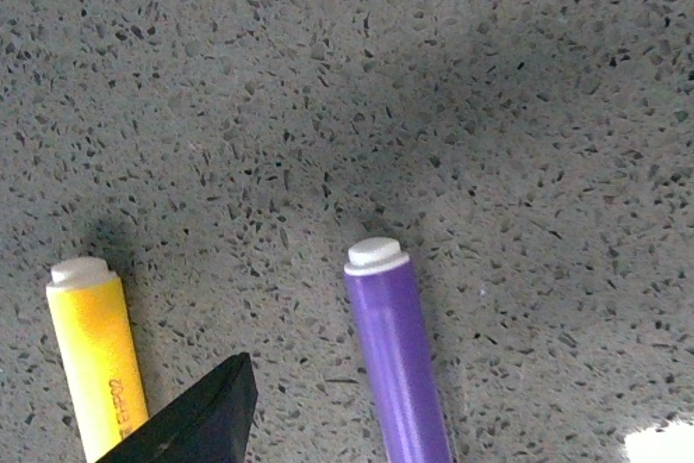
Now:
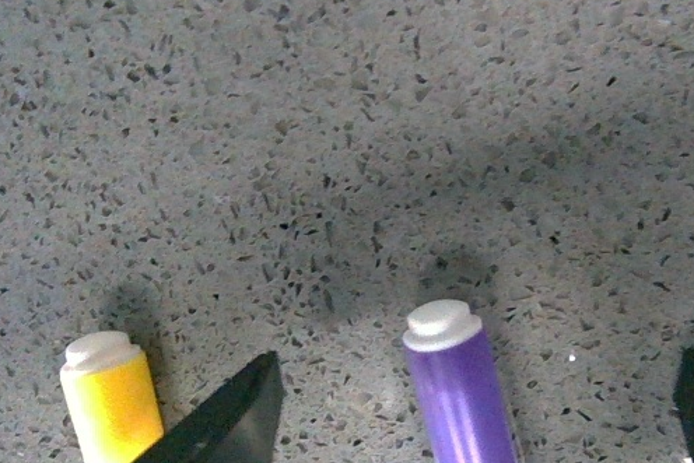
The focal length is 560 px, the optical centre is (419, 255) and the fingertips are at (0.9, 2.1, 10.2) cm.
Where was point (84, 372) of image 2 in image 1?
[66, 289]
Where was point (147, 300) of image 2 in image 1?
[124, 232]
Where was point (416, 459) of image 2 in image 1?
[352, 375]
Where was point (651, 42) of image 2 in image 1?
[552, 36]
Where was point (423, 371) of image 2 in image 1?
[360, 297]
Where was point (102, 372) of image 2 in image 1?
[82, 290]
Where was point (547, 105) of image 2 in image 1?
[470, 82]
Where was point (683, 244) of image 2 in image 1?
[573, 200]
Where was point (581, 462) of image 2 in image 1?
[487, 379]
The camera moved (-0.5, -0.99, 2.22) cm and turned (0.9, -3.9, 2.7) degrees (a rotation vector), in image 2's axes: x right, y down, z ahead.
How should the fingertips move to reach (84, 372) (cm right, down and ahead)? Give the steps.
In image 1: (66, 289)
Lens distortion: small
Corrected for the turn = (66, 289) rotated by (-0.9, 3.9, -2.7) degrees = (119, 311)
Disparity in y = 311 − 372 = -61 px
Pixels from centre = 311 − 255 = 56 px
Depth = (focal length × move down − pixels from centre × move ahead) / disparity = (560 × (-0.99) − 56 × 2.22) / (-61) = (-554.4 − 124.32) / (-61) = -678.72 / (-61) = 11.1 cm
Right of the camera = (x − centre x) × depth / focal length = (84 − 419) × 11.1 / 560 = -6.6 cm
Down from the camera = (y − centre y) × depth / focal length = (372 − 255) × 11.1 / 560 = 2.3 cm
Offset = (right, down, depth) − fingertips = (-6.6, 2.3, 11.1) − (0.9, 2.1, 10.2) = (-7.5, 0.2, 0.9) cm
If I closed now, would that point be between the fingertips? no
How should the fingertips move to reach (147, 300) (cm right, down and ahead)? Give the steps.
In image 1: (124, 232)
Lens distortion: small
Corrected for the turn = (124, 232) rotated by (-0.9, 3.9, -2.7) degrees = (171, 254)
Disparity in y = 254 − 300 = -46 px
Pixels from centre = 254 − 255 = -1 px
Depth = (focal length × move down − pixels from centre × move ahead) / disparity = (560 × (-0.99) − (-1) × 2.22) / (-46) = (-554.4 − (-2.22)) / (-46) = -552.18 / (-46) = 12.0 cm
Right of the camera = (x − centre x) × depth / focal length = (147 − 419) × 12.0 / 560 = -5.8 cm
Down from the camera = (y − centre y) × depth / focal length = (300 − 255) × 12.0 / 560 = 1.0 cm
Offset = (right, down, depth) − fingertips = (-5.8, 1.0, 12.0) − (0.9, 2.1, 10.2) = (-6.7, -1.1, 1.8) cm
If I closed now, would that point be between the fingertips? no
